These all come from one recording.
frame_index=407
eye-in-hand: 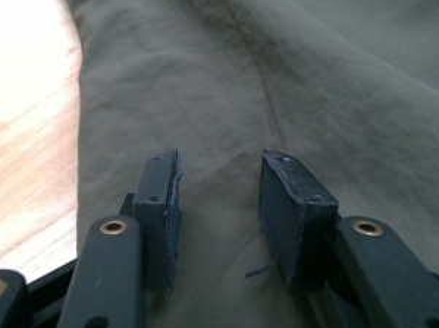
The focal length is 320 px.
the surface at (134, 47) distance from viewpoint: 16.0 centimeters
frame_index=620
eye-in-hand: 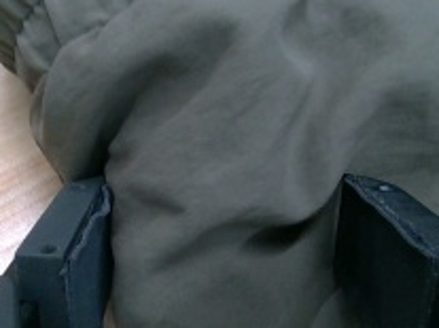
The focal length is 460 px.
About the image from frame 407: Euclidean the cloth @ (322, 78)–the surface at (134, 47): 9.3 centimeters
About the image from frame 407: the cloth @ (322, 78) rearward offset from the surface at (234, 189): 3.5 centimeters
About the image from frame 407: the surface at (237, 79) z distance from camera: 15.5 centimeters
